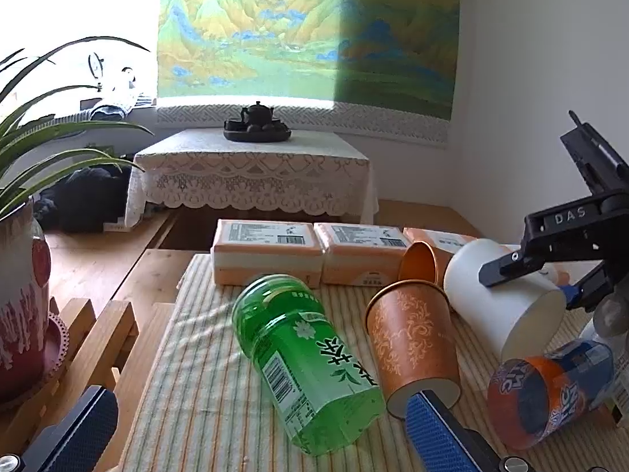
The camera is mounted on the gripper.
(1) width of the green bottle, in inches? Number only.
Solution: 2.1
